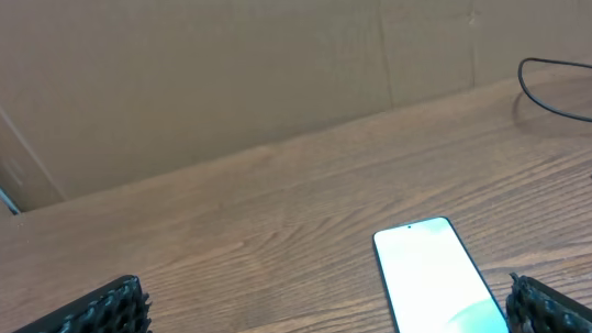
(1) How far off is the spot at (141,259) from the spot at (105,213)? [metres] Digits only.
Solution: 0.181
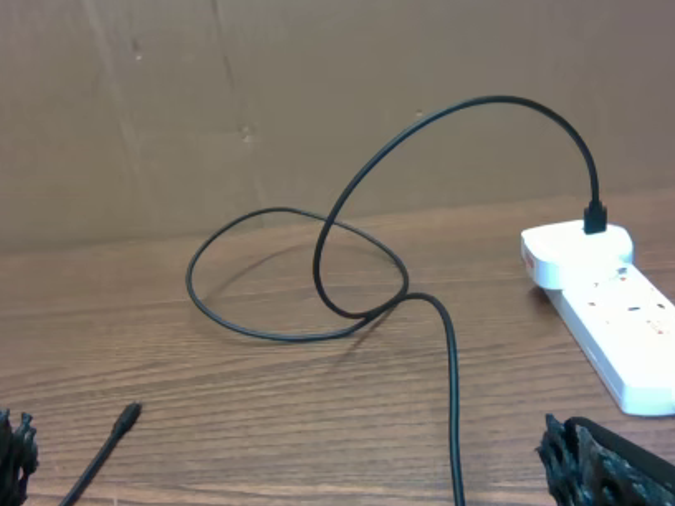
(2) How far off is the spot at (28,501) from the spot at (555,159)? [metres] Digits only.
Solution: 0.562
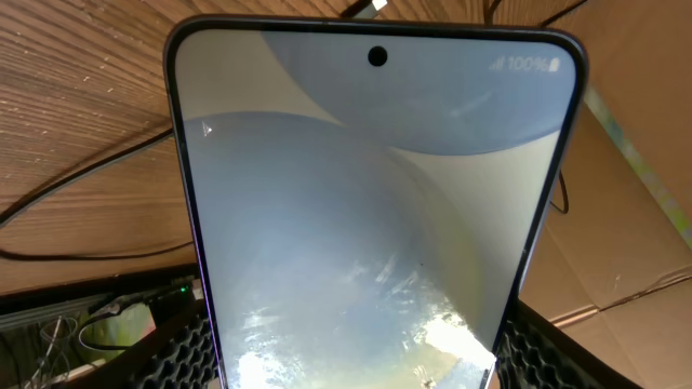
(3) How far off is the spot at (275,61) from the spot at (325,275)? [metres] Digits only.
Solution: 0.047
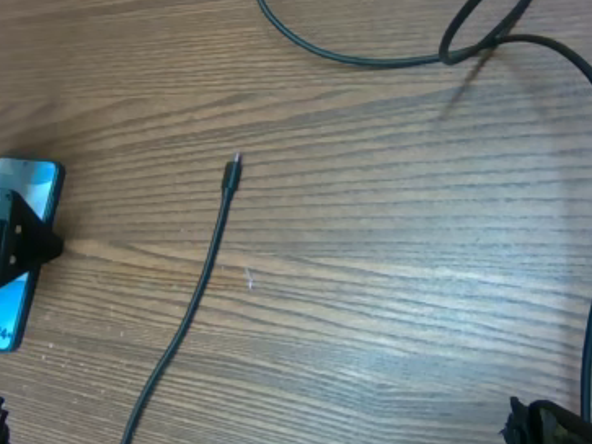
(4) How far off is the spot at (506,199) from the spot at (450,199)? [metres] Digits only.
Solution: 0.031
